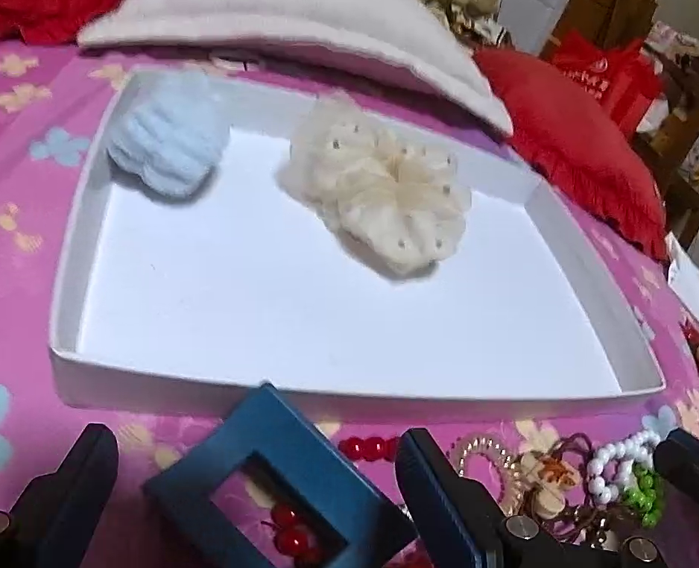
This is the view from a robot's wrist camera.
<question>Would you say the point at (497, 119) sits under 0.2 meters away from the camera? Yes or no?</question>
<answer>No</answer>
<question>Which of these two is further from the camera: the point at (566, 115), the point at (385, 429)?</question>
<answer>point at (566, 115)</answer>
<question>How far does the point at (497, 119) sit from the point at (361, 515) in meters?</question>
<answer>0.442</answer>
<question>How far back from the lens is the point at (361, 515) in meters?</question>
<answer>0.111</answer>
